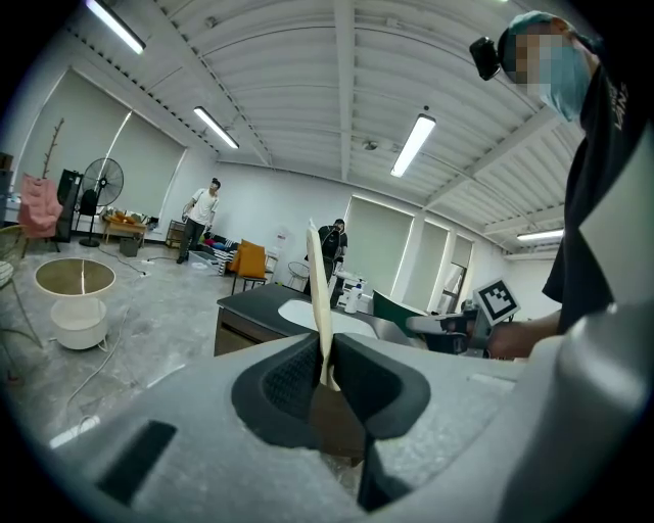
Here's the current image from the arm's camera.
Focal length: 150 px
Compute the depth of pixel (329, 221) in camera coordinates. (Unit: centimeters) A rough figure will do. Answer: ~340 cm
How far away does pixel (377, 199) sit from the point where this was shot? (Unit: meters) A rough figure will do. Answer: ~3.41 m
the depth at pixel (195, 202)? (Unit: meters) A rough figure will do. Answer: ~2.47 m
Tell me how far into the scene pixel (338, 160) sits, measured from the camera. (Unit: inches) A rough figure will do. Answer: ~112 in
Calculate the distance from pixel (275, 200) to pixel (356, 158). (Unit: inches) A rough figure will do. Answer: ~80 in
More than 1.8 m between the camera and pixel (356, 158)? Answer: Yes
